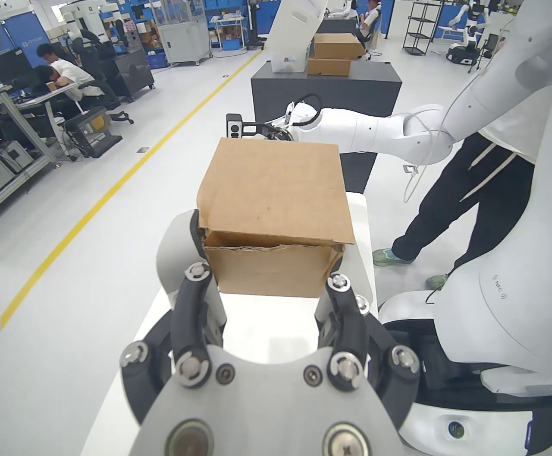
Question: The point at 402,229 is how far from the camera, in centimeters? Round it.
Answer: About 149 centimeters from the camera.

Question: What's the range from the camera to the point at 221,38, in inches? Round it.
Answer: Roughly 226 inches.

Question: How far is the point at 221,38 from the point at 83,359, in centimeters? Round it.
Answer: I get 789 centimeters.

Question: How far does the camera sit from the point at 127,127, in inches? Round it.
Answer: It's about 115 inches away.

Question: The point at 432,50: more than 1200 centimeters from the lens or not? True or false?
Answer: False

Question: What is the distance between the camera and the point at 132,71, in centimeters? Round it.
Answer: The depth is 340 centimeters.

